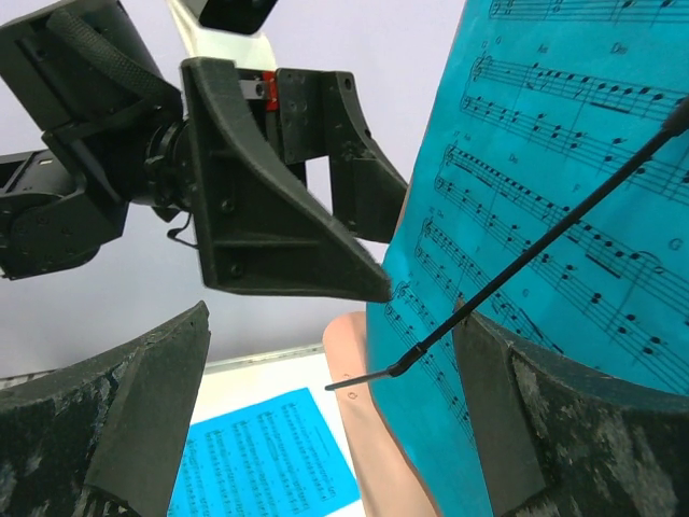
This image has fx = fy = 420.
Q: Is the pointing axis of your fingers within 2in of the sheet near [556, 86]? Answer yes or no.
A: No
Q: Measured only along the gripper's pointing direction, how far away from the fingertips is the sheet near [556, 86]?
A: 2.2in
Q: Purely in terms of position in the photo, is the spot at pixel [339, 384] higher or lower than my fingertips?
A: Lower
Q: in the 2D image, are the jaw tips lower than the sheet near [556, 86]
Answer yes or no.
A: Yes
